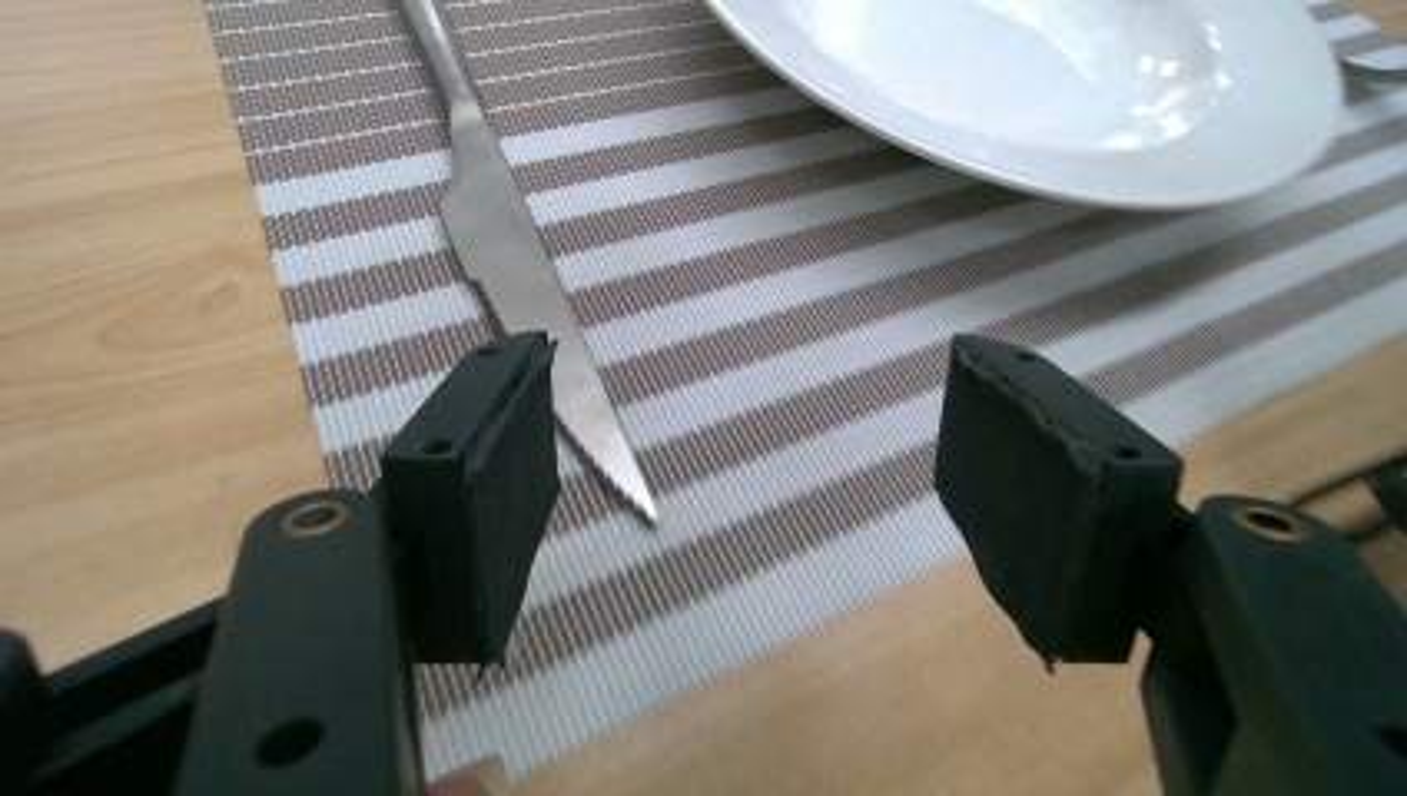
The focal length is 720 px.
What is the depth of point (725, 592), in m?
0.142
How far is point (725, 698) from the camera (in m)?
0.132
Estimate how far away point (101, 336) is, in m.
0.150
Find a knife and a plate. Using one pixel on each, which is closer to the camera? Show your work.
Knife: at (512, 283), depth ≈ 17.1 cm
Plate: at (1063, 84), depth ≈ 24.1 cm
Compare the depths: 17.1 < 24.1
Closer to the camera: knife
